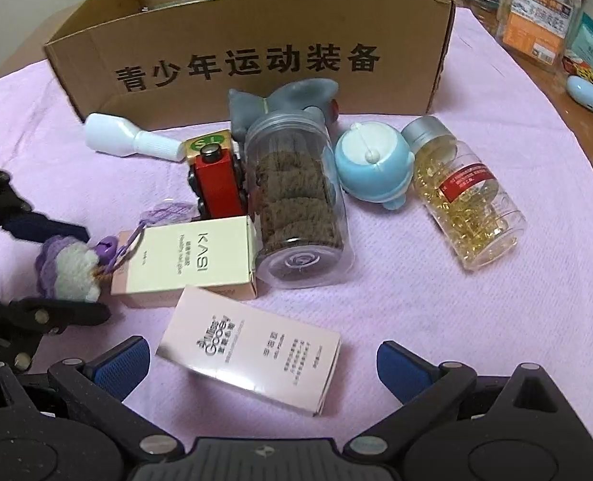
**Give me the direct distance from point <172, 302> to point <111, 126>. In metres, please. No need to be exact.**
about 0.15 m

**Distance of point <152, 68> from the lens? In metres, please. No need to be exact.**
about 0.22 m

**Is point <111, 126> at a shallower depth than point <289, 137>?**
no

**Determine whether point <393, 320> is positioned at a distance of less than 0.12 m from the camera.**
no

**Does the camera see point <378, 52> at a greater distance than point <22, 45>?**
no

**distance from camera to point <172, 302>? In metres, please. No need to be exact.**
about 0.18 m

